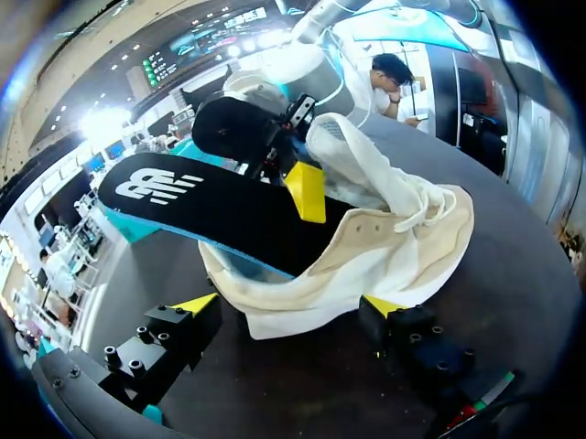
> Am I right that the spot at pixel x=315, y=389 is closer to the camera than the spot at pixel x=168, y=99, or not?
yep
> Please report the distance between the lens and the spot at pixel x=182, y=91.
461.6cm
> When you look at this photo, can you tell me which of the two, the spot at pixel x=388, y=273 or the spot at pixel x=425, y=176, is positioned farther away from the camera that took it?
the spot at pixel x=425, y=176
